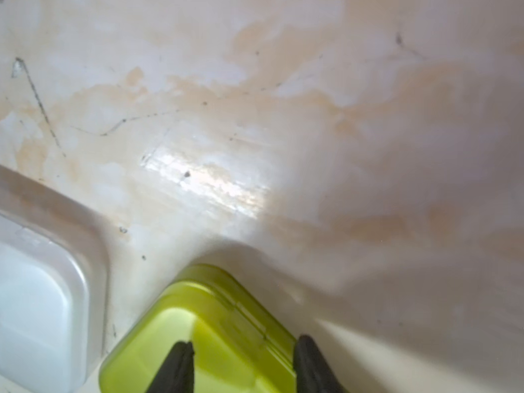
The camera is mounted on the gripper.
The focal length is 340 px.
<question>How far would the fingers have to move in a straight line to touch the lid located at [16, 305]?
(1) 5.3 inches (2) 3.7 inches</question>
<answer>(2) 3.7 inches</answer>
